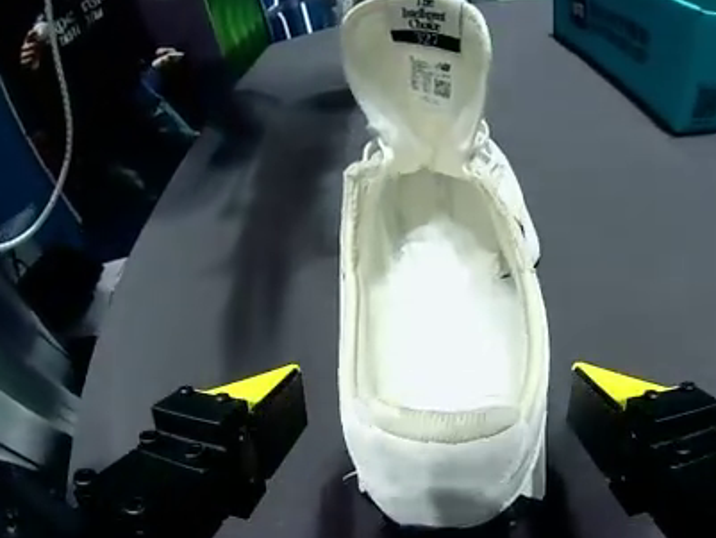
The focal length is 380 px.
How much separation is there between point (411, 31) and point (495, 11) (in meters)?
0.735

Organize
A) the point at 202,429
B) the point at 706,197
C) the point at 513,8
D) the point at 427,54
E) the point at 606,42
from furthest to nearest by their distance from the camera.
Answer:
the point at 513,8, the point at 606,42, the point at 706,197, the point at 427,54, the point at 202,429

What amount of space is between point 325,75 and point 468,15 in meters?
0.495

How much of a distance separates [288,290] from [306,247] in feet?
0.138

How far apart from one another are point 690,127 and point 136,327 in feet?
1.882

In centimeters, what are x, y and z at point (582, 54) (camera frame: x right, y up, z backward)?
(32.0, 31.9, -42.2)

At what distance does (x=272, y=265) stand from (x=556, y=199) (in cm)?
23.2

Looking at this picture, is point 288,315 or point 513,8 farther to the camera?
point 513,8

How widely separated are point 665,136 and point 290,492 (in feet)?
1.444

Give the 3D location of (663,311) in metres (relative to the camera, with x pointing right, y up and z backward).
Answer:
(0.187, -0.032, -0.179)

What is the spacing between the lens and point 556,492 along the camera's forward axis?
0.479 ft

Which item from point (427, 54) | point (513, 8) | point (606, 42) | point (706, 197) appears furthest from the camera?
point (513, 8)

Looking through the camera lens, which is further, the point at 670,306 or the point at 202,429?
the point at 670,306

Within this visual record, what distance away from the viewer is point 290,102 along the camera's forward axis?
52.1 cm

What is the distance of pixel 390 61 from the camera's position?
0.523ft

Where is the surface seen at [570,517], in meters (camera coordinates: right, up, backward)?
(0.094, -0.126, -0.135)

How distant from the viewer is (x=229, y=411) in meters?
0.076

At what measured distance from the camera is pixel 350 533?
0.536 ft

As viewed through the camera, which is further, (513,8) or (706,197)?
(513,8)

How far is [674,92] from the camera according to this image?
24.6 cm

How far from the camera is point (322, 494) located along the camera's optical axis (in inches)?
7.13

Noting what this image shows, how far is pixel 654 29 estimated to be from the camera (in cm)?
23.8

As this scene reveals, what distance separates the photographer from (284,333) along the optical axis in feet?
0.839
